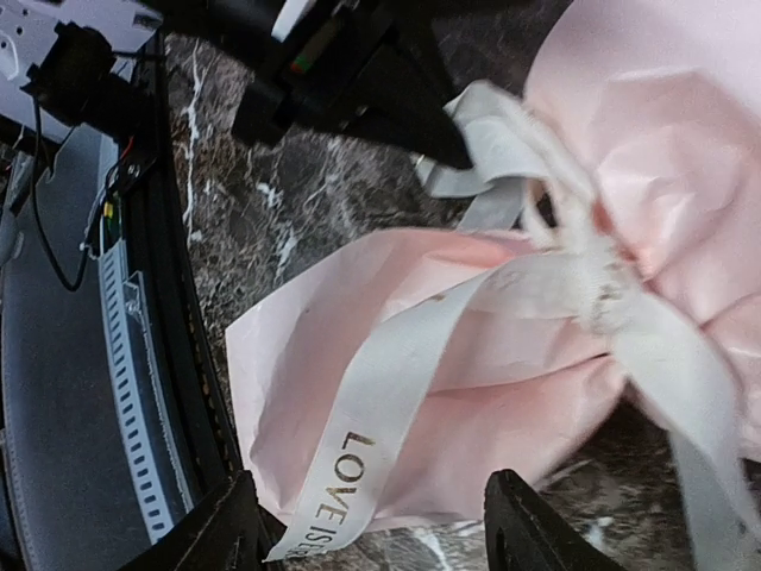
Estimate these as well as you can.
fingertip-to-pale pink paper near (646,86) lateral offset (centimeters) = 8.3 right
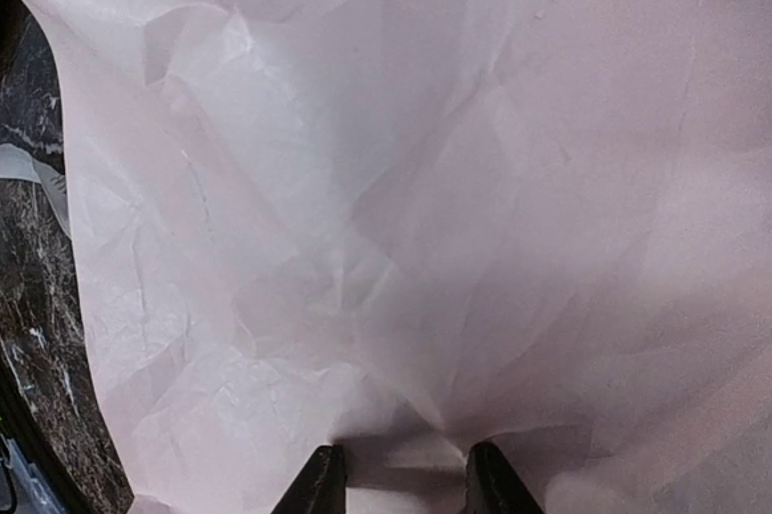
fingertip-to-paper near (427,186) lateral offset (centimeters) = 0.3 right
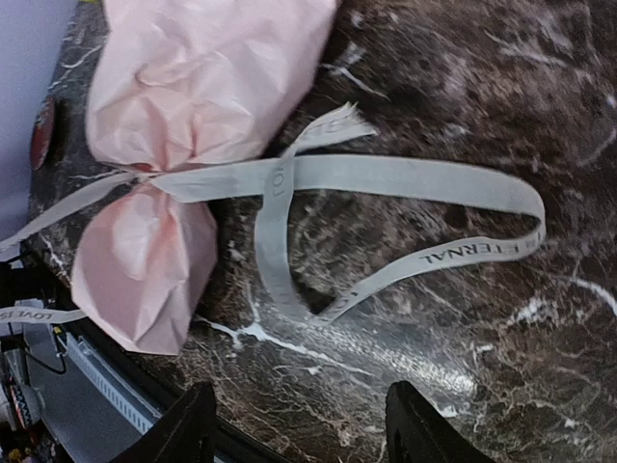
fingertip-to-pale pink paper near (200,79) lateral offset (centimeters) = 6.8 left
